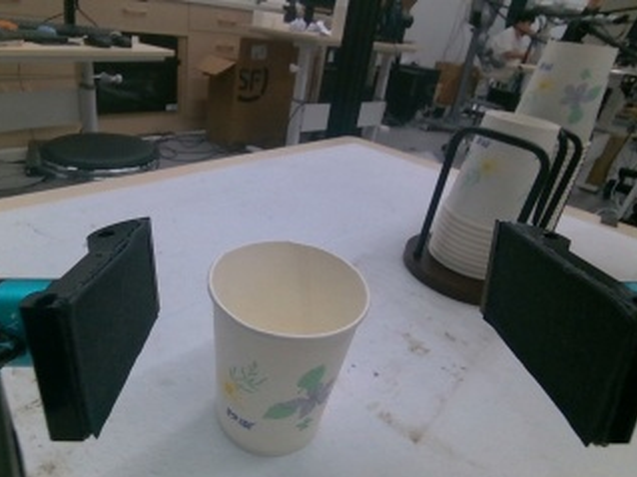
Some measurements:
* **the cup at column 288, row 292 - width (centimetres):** 5.5
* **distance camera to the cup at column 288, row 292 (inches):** 8.6
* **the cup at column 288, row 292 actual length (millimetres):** 99
